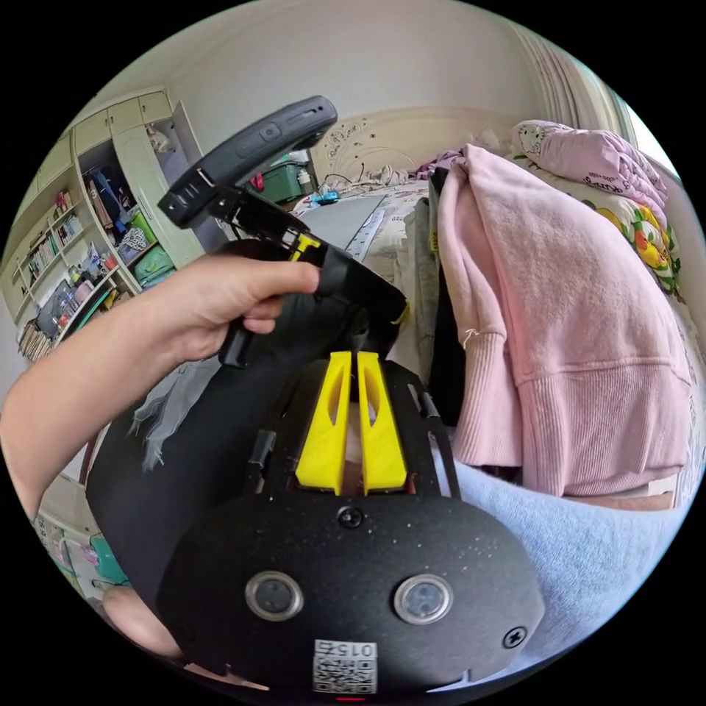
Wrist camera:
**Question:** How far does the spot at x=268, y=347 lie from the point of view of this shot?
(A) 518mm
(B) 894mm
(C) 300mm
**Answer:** C

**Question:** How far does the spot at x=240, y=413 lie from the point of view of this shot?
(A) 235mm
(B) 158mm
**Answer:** A

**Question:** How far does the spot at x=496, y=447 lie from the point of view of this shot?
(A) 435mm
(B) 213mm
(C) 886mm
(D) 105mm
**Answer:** D

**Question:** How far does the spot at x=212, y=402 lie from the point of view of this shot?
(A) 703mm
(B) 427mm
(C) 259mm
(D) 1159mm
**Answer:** C

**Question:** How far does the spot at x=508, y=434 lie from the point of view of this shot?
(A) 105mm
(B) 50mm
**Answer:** A

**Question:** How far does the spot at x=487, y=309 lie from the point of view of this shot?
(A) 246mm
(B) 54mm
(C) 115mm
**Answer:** C

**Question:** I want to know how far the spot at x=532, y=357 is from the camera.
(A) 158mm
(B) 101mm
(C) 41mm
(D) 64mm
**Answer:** B

